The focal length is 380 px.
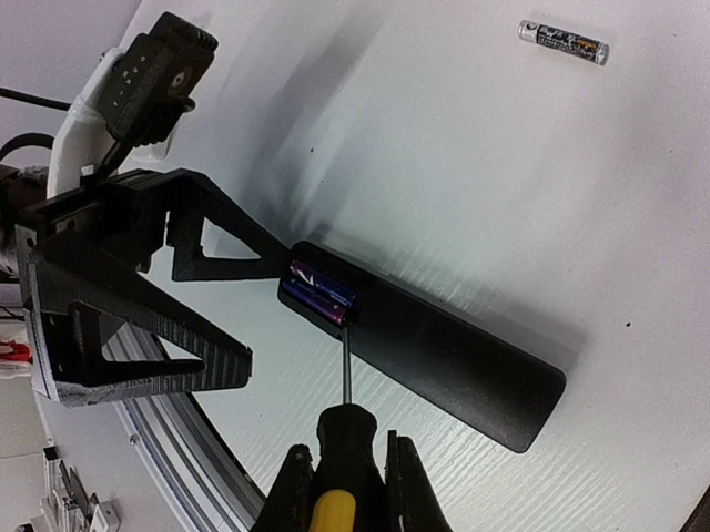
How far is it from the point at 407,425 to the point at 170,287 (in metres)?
0.222

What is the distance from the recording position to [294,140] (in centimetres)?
22.1

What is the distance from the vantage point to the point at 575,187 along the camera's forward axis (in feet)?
0.443

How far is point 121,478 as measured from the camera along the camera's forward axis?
0.346 meters

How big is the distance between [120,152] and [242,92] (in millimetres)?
140

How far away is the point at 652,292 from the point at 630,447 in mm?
64

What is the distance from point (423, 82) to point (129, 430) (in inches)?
15.02

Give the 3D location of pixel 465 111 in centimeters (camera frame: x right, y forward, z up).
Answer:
(5.5, 16.3, 7.3)

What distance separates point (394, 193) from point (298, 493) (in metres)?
0.144

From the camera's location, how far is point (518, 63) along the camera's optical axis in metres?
0.147

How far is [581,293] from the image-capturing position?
0.435ft

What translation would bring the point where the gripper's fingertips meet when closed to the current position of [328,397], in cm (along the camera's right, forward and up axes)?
(-0.9, 10.5, -1.9)

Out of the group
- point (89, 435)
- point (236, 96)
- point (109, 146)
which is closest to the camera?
point (109, 146)

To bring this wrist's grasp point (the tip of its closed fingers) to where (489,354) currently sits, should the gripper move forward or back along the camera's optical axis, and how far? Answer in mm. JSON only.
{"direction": "forward", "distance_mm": 48}

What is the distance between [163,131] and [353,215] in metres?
0.102

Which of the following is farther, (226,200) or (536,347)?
(226,200)

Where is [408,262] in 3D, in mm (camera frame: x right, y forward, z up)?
(29, 177, 2)

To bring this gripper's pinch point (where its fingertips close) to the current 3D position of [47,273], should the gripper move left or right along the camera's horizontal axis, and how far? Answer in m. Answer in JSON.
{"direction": "left", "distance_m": 0.090}

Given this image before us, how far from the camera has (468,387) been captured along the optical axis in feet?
0.473

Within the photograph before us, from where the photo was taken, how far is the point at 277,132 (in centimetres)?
22.9

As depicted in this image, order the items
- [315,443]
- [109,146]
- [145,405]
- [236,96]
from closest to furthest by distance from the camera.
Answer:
[109,146] < [315,443] < [236,96] < [145,405]

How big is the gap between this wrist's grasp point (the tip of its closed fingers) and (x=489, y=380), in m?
0.074

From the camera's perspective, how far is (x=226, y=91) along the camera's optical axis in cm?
26.5

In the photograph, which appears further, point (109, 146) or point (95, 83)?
point (109, 146)

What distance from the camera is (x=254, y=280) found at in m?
0.234

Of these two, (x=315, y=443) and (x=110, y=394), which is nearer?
(x=110, y=394)

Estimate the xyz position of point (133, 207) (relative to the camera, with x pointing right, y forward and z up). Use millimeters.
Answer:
(-99, 156, 27)
